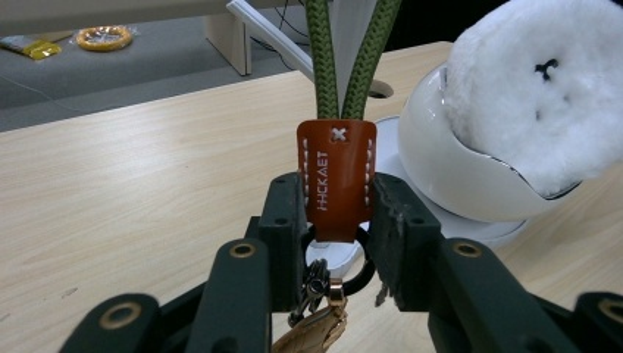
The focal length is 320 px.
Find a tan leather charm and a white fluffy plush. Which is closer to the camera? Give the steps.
Tan leather charm: at (335, 141), depth ~ 8.4 cm
White fluffy plush: at (535, 113), depth ~ 20.7 cm
Compare the depths: 8.4 < 20.7
Closer: tan leather charm
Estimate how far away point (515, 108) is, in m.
0.198
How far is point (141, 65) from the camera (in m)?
1.715
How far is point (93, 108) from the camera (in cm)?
141.1
